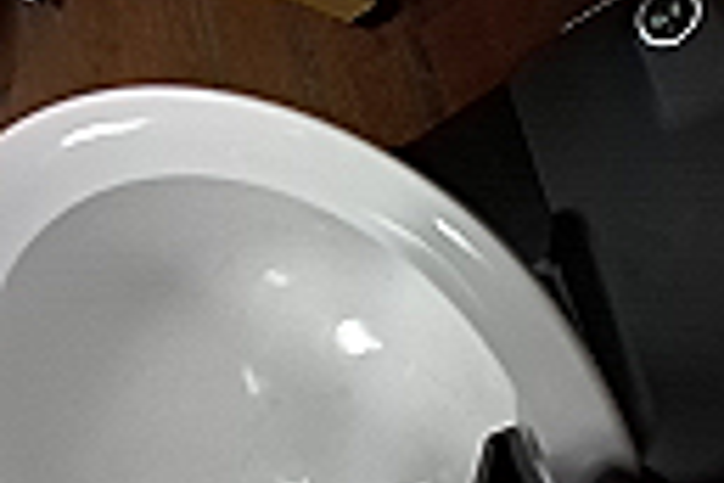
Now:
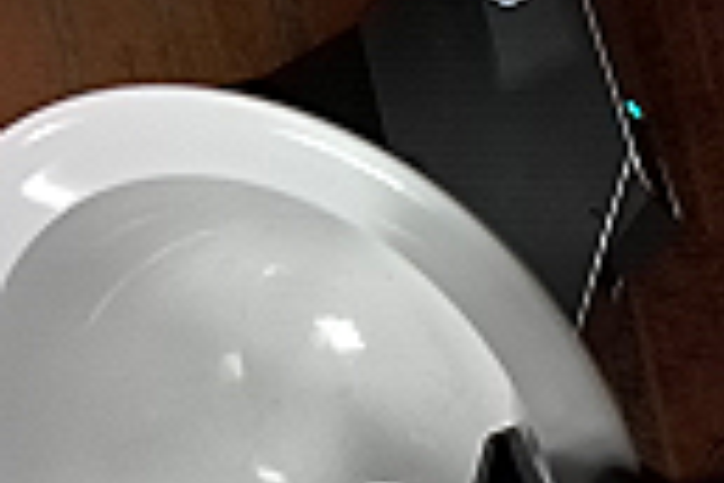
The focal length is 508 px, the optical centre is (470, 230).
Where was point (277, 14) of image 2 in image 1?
[413, 84]
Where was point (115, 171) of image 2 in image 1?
moved
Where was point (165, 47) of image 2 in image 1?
hidden
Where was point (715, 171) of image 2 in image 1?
out of view
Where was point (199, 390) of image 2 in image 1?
hidden
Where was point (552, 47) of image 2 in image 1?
[722, 80]
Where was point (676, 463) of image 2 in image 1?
out of view
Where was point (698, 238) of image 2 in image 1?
out of view
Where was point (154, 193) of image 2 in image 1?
moved
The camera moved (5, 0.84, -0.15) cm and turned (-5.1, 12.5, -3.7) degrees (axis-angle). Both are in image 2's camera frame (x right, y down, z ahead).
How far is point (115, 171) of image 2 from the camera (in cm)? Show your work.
In image 1: it moved, so can't triangulate
Estimated depth ≈ 13.3 cm
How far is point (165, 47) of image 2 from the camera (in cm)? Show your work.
In image 1: hidden, so can't triangulate
Estimated depth ≈ 102.5 cm
